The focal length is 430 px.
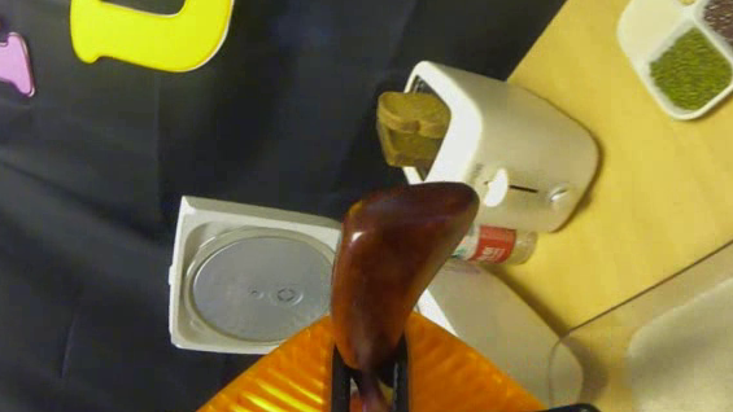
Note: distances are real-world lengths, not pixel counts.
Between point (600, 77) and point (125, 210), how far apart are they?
951 millimetres

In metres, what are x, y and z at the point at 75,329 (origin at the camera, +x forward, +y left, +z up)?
(1.059, 0.924, -0.506)

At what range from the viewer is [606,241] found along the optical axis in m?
0.385

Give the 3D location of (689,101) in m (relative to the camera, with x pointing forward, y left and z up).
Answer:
(0.279, -0.290, 0.090)

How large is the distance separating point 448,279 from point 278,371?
1.125 feet

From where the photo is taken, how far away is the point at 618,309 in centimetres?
35.3

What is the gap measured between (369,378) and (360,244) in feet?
0.172

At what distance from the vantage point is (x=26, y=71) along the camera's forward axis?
590 millimetres

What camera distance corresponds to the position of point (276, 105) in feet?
2.228

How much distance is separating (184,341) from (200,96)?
1.488ft

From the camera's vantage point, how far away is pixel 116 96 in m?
0.645

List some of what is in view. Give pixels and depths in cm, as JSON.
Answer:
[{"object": "open rice cooker", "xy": [260, 290], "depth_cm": 49.1}, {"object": "white toaster", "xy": [504, 149], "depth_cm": 35.8}, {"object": "small bottle", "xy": [493, 248], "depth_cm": 46.2}, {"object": "brown wooden spoon", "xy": [395, 261], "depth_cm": 9.3}]

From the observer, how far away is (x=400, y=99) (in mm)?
449

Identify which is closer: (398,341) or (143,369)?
(398,341)

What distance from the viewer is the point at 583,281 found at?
409mm

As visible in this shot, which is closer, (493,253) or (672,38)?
(672,38)

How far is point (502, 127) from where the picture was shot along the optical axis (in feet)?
1.160

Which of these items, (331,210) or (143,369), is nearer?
(331,210)
